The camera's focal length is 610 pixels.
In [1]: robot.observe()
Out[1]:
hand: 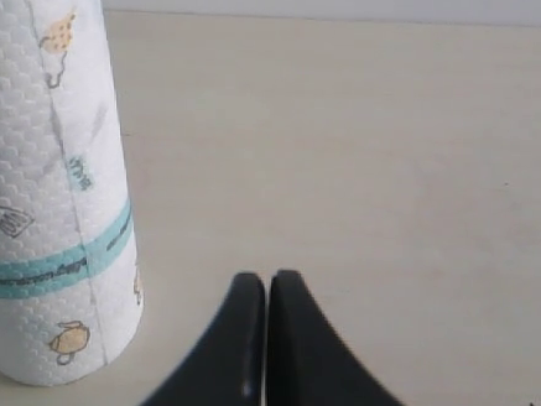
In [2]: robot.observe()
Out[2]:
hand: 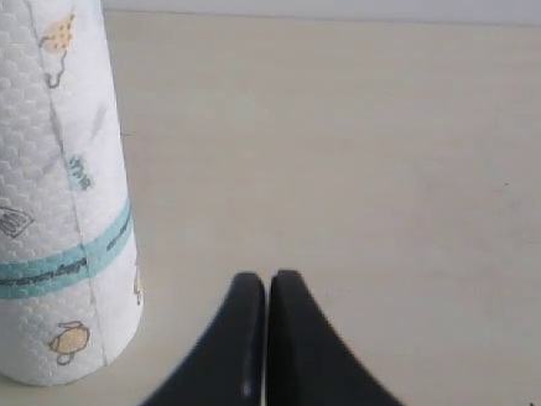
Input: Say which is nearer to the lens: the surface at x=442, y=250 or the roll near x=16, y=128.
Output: roll near x=16, y=128
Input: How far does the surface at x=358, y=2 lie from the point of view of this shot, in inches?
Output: 25.3
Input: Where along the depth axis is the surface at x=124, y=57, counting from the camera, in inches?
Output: 22.7
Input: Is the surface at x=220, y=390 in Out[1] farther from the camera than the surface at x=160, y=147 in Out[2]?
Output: no
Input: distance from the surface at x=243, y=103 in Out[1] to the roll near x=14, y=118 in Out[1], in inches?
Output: 12.3
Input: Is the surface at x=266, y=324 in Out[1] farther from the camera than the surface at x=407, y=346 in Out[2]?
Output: no
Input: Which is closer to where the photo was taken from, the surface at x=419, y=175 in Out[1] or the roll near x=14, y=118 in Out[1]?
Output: roll near x=14, y=118 in Out[1]
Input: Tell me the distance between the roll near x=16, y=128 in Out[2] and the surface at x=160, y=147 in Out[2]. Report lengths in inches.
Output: 9.6
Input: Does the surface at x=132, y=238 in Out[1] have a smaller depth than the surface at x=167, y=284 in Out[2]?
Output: yes
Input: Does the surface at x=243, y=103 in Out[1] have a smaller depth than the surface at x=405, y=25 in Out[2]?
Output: yes
